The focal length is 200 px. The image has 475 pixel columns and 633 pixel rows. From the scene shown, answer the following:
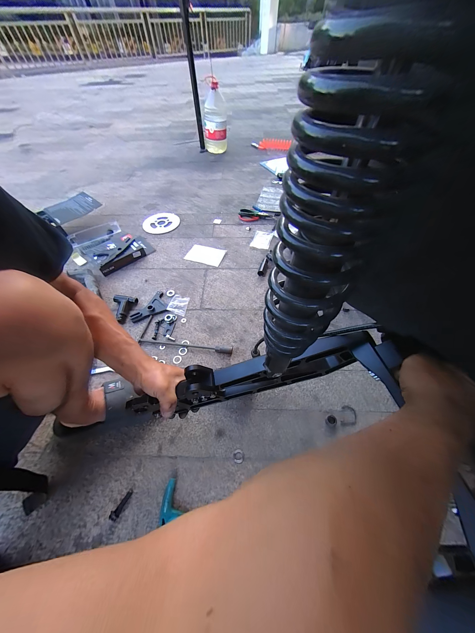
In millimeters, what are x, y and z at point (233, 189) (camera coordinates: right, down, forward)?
(-24, -686, 1099)

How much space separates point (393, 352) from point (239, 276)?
1.840 ft

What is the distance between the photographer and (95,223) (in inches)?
35.13

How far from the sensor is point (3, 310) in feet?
0.58

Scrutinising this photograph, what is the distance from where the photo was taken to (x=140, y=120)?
1.88 meters

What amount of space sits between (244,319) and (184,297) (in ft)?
0.71

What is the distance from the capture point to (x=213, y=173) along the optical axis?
1.20 m

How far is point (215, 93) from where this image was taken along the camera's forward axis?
118.2 cm

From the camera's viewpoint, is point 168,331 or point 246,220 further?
point 246,220

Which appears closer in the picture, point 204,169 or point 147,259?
point 147,259

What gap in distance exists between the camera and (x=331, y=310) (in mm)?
131

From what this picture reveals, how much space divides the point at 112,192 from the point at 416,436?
1.46 meters

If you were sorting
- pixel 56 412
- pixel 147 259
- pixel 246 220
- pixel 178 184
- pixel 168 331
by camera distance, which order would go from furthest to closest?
1. pixel 178 184
2. pixel 246 220
3. pixel 147 259
4. pixel 168 331
5. pixel 56 412

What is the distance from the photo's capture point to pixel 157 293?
0.70m

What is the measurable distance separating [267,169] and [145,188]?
0.73m

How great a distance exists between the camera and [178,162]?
4.453 ft

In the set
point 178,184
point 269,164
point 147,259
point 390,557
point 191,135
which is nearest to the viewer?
point 390,557

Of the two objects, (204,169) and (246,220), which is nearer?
(246,220)

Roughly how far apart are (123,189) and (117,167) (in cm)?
33.6

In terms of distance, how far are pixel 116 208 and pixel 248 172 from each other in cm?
77.0

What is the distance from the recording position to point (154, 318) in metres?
0.64

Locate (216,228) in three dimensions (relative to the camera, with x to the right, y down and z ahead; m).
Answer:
(-0.094, -0.397, 0.917)

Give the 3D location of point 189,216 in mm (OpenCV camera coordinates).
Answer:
(-228, -477, 970)
